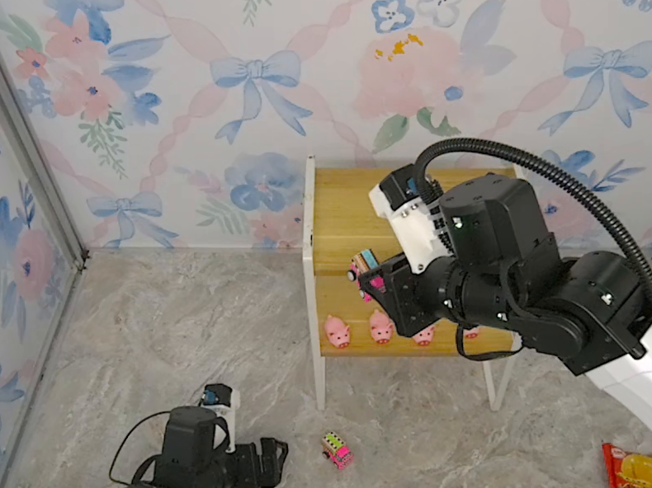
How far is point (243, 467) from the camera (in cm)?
82.6
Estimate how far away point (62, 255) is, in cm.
122.4
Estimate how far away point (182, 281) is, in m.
1.182
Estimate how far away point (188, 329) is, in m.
1.108
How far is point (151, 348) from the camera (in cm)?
108.2
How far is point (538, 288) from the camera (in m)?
0.470
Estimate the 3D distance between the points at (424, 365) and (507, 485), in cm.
24.1
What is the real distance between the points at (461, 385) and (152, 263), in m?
0.641
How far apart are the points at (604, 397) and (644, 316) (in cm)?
64.3
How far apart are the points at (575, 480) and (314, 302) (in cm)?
49.4
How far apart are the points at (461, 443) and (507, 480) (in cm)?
8.8
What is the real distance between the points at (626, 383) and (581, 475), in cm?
55.9
